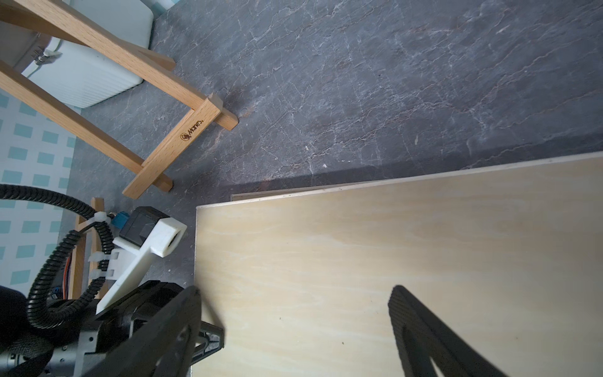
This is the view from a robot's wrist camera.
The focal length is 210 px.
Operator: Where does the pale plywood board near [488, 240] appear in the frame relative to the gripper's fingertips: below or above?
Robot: Above
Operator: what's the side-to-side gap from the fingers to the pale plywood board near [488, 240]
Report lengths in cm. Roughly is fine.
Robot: Right 13 centimeters
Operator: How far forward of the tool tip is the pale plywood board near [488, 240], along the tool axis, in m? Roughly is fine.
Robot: 0.05 meters
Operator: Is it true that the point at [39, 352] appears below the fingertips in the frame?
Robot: Yes
